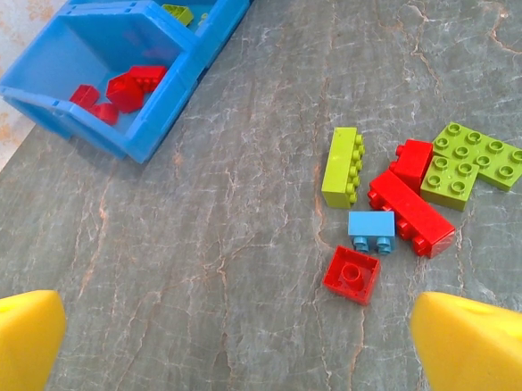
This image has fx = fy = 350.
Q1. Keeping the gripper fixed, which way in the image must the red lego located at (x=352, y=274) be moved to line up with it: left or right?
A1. left

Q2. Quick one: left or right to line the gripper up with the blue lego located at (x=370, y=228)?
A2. right

